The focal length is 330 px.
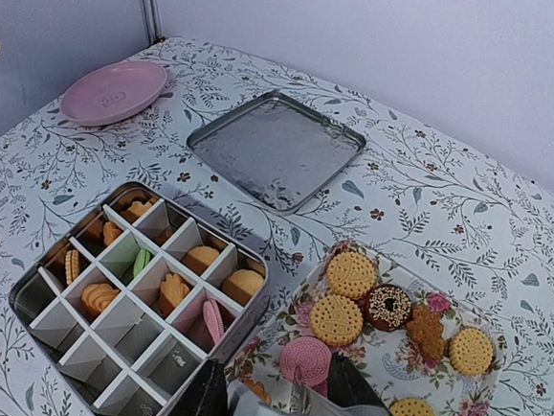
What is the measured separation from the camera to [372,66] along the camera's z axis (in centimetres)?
49.2

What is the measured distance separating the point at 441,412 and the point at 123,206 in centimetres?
36.5

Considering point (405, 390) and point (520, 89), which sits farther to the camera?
point (520, 89)

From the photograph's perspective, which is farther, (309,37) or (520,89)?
(309,37)

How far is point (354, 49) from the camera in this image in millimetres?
490

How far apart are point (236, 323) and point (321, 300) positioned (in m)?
0.089

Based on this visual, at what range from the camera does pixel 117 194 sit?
300mm

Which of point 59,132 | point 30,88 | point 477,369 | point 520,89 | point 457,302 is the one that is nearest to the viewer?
point 477,369

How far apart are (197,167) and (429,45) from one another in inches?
15.01

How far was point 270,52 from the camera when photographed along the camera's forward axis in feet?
1.932

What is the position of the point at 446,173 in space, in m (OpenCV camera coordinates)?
(0.236, -0.047, 0.412)

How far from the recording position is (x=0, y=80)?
439 millimetres

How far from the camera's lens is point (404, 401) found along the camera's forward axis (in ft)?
0.739

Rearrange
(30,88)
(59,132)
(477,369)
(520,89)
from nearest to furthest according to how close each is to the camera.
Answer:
1. (477,369)
2. (520,89)
3. (59,132)
4. (30,88)

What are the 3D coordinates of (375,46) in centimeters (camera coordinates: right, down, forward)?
(15.9, -25.8, 46.4)

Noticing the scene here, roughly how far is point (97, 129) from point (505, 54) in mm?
625

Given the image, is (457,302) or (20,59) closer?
(457,302)

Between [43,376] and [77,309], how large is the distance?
0.278ft

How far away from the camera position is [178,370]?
240 millimetres

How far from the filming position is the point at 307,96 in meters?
0.516

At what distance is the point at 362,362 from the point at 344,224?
0.151 meters

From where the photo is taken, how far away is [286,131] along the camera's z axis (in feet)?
1.455

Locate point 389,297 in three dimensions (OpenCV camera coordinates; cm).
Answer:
(10.2, 8.1, 27.7)
